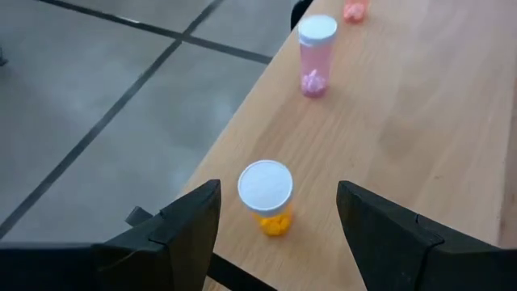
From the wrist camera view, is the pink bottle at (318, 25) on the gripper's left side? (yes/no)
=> no
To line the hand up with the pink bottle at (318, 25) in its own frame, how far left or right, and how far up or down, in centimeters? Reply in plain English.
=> In the gripper's own frame, pointing the fingers straight at the pink bottle at (318, 25) calls for a shift of 2.9 centimeters right and 7.3 centimeters up.
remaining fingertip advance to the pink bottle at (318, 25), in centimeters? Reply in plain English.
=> The fingertips would draw level with the pink bottle at (318, 25) after a forward move of 10.0 centimeters.
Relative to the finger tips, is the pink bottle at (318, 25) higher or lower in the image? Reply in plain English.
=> The pink bottle at (318, 25) is higher in the image.
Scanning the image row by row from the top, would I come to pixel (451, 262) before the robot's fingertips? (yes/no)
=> No.
